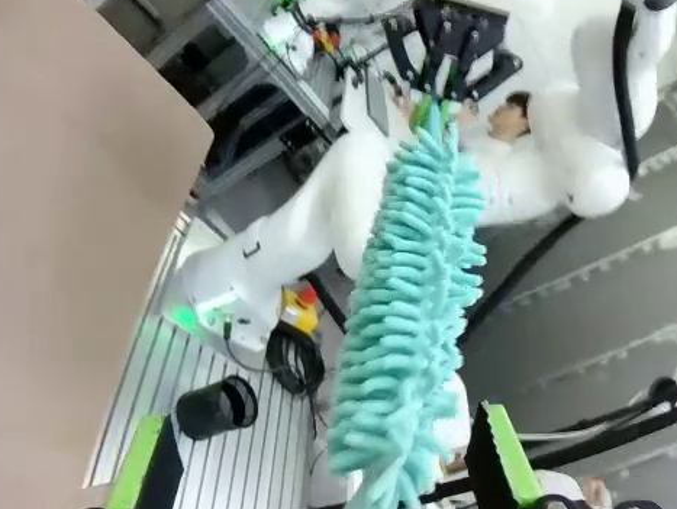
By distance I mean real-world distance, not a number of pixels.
Quick check: how far is the point at [22, 376] from the point at [579, 370]?
2.60m.
Estimate the camera's range to the point at [245, 209].
2.21m.
From this vantage point, how far off is the point at [263, 267]?
0.80m.
Between the point at [654, 170] and the point at [209, 58], what's closest to the camera?
The point at [209, 58].
How much distance separates the camera from the point at [234, 189]?
2.19m.
